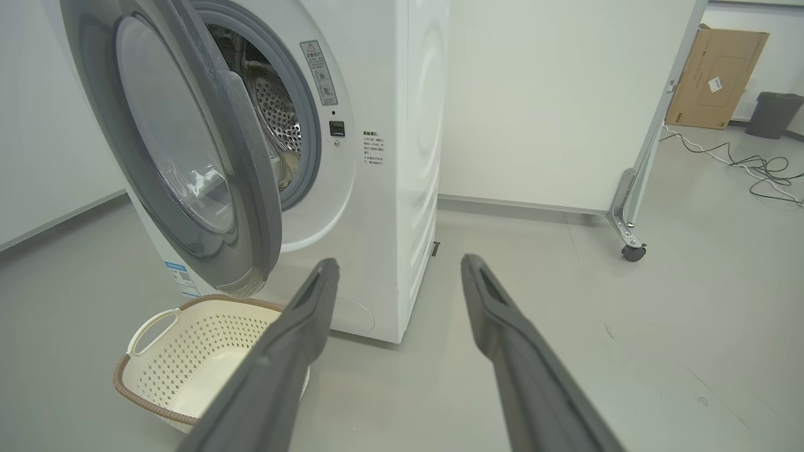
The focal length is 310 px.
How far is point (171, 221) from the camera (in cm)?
57.1
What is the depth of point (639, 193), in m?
1.05
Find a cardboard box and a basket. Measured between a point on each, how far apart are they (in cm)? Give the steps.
Cardboard box: at (727, 49), depth: about 199.5 cm
Basket: at (171, 375), depth: about 58.8 cm
Offset across the image: about 306.0 cm
Depth offset = 199.5 - 58.8 = 140.7 cm
Straight-line distance = sqrt(offset across the image^2 + depth offset^2) = sqrt(306.0^2 + 140.7^2) = 336.8 cm
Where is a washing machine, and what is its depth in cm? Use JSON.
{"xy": [266, 99], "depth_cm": 78.2}
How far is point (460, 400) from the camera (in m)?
0.59
